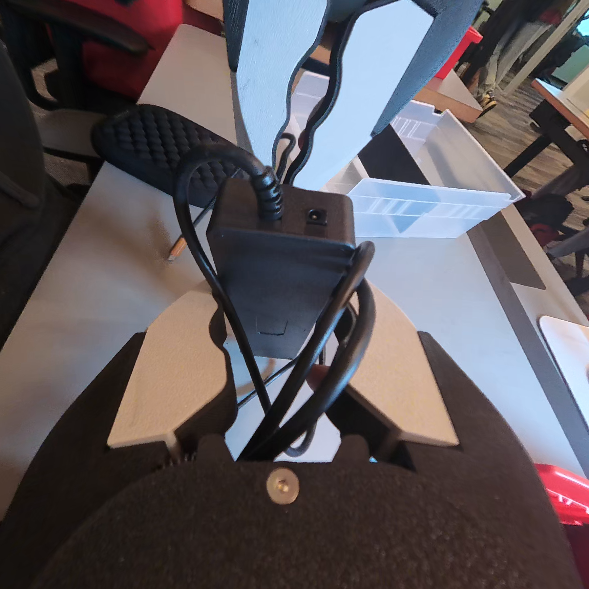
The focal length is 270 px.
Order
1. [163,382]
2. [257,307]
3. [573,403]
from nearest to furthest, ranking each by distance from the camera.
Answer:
[163,382] < [257,307] < [573,403]

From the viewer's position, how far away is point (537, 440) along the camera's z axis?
0.317 m

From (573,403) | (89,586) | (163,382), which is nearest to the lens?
(89,586)

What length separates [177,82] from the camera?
434mm

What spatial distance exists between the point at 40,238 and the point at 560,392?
0.610 meters

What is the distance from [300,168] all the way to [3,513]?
10.04 inches

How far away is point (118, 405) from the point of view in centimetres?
6.6

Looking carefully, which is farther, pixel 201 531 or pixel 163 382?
pixel 163 382

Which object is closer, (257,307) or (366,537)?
(366,537)

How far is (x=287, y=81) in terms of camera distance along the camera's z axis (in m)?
0.108

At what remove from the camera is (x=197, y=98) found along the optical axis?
0.430 metres

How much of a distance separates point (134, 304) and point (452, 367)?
0.804 ft

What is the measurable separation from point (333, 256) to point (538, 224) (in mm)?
2295

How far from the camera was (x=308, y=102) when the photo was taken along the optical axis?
419 millimetres

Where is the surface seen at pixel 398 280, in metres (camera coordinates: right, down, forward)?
(0.138, -0.020, 0.375)

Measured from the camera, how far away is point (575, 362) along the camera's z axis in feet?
1.336

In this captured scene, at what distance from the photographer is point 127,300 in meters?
0.236

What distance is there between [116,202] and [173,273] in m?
0.106

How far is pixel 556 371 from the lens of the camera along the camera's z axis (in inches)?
15.30

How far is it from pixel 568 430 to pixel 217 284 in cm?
45.8

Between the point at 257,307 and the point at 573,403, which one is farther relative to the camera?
the point at 573,403

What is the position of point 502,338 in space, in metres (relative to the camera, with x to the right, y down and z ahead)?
(0.281, 0.059, 0.385)

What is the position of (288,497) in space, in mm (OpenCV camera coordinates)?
(-1, 37, 51)
